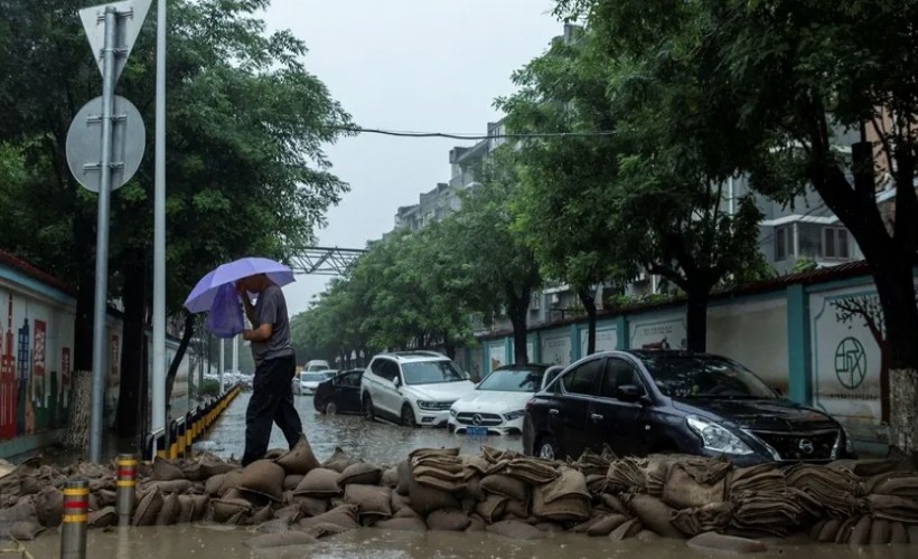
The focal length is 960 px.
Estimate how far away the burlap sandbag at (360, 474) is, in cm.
729.3
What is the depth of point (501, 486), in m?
6.836
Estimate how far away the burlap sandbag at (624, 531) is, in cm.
673.0
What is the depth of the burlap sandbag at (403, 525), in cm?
691.4
